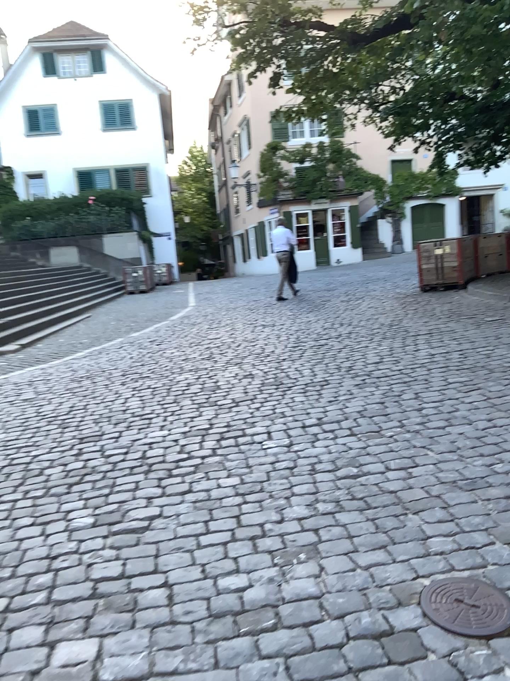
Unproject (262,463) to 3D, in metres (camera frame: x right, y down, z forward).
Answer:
(0.05, 0.78, 3.39)

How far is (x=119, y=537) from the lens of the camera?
262cm

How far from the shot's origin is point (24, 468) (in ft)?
11.9

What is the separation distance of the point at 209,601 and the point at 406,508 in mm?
1061

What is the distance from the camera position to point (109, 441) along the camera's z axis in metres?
4.00

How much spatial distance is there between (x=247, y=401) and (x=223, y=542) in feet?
7.27

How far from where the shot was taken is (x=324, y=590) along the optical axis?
209 cm

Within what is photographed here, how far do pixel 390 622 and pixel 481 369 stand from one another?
3.37m

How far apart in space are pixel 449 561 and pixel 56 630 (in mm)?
1481

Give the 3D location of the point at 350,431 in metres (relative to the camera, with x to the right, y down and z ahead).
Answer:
(0.65, 0.65, 3.78)

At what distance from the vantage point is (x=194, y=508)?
2865mm

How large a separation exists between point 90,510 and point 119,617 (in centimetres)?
95

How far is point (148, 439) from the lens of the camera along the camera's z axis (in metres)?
3.99

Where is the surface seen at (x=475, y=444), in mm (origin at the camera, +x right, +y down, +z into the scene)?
(1311, 657, 3340)

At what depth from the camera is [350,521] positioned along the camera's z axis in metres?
2.58

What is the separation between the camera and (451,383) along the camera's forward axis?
4.57m

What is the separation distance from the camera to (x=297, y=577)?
2.19 metres
